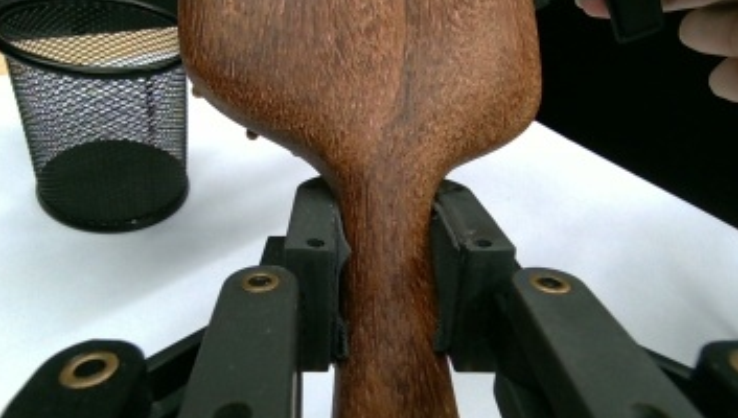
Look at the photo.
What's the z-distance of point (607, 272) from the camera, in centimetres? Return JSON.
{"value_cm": 34.1}
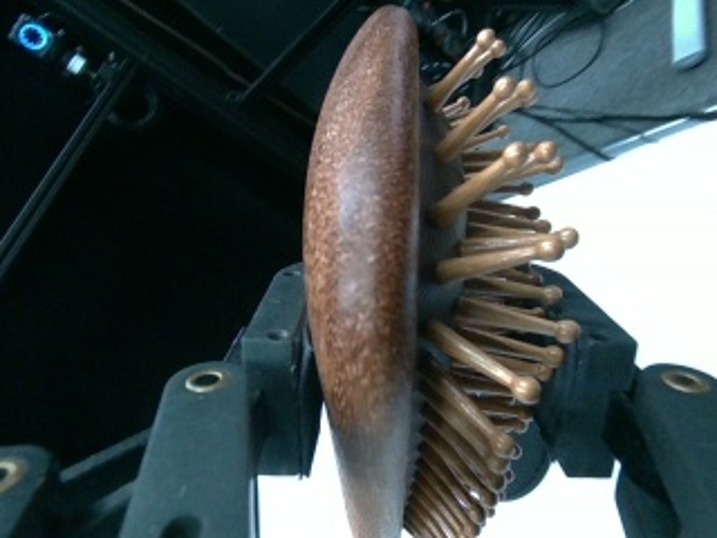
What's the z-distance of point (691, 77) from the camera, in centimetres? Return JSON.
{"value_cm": 112.4}
